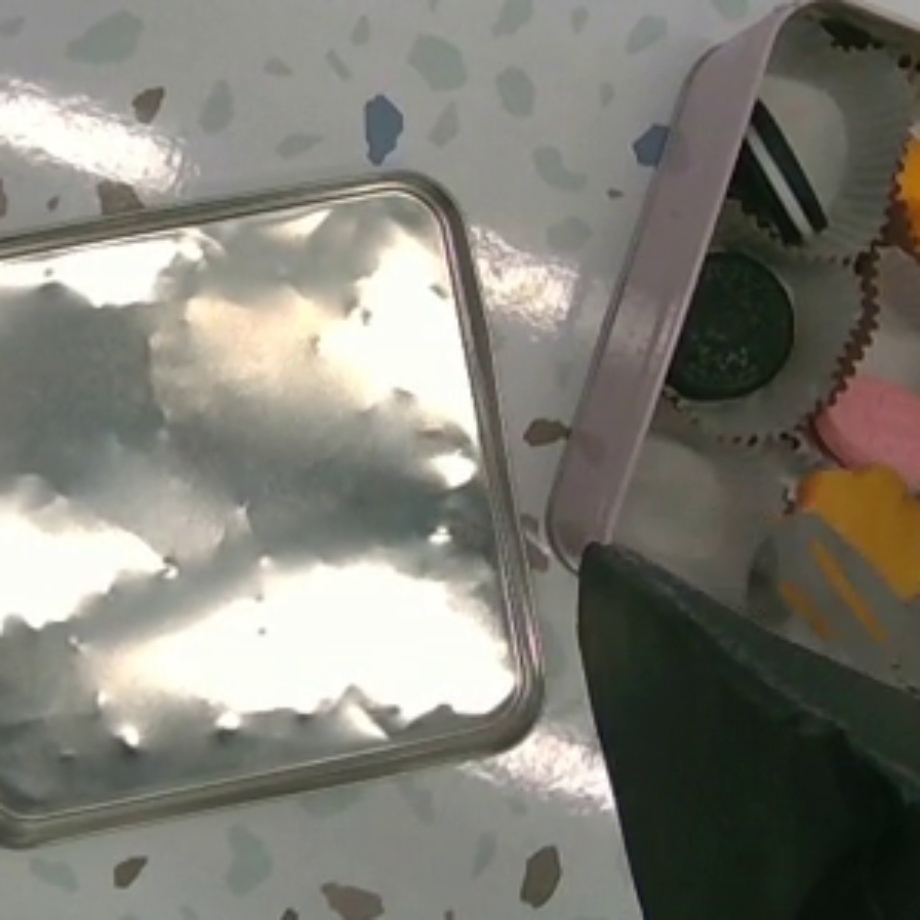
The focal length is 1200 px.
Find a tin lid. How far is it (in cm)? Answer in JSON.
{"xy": [216, 536], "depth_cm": 37.7}
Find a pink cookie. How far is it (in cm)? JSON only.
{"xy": [878, 423], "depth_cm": 35.8}
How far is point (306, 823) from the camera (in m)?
0.381
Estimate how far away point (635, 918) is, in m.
0.388
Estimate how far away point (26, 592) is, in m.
0.374
